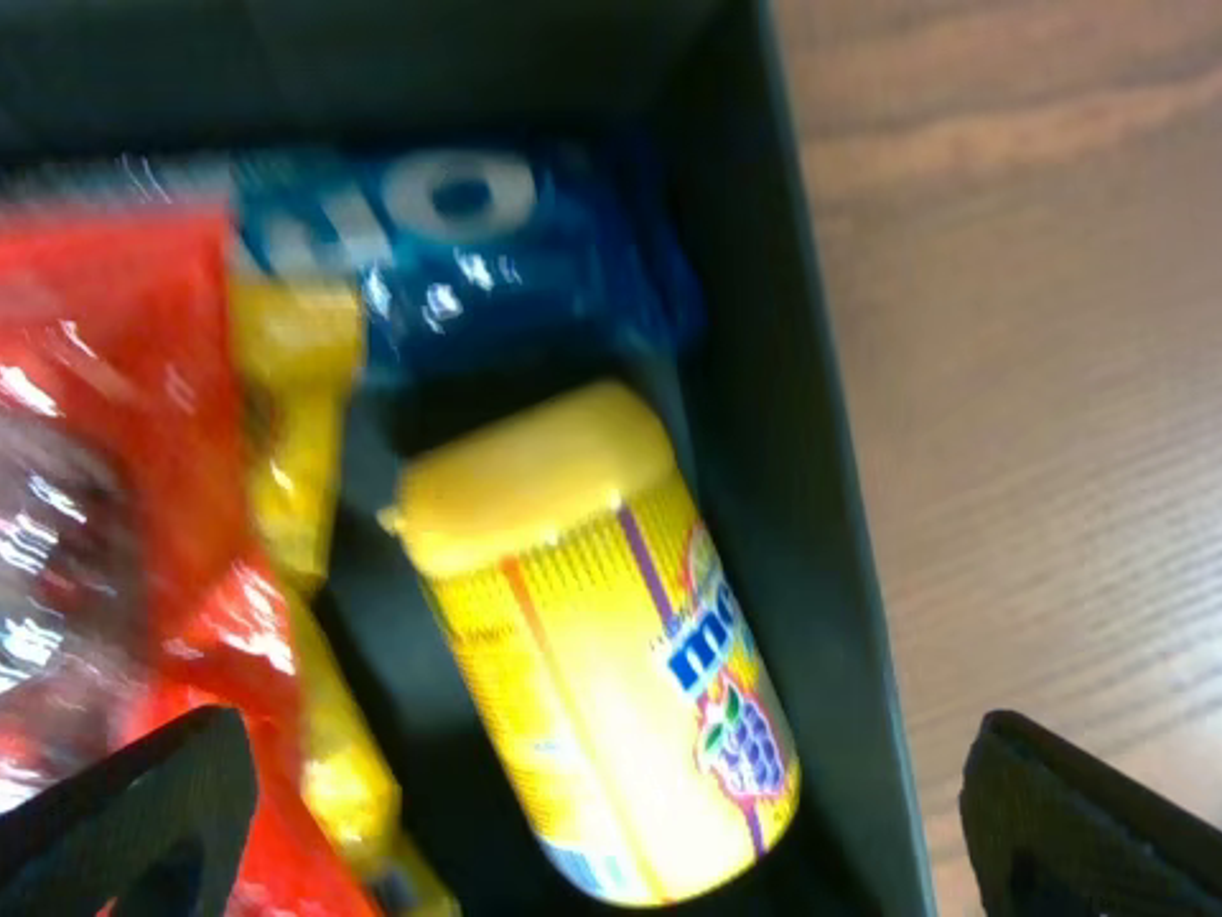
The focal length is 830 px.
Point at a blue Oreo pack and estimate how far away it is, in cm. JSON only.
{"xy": [502, 243], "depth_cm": 15.6}
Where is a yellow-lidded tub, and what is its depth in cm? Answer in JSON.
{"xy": [548, 523], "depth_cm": 14.1}
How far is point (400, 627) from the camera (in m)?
0.190
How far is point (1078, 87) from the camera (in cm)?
23.0
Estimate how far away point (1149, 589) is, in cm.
23.9
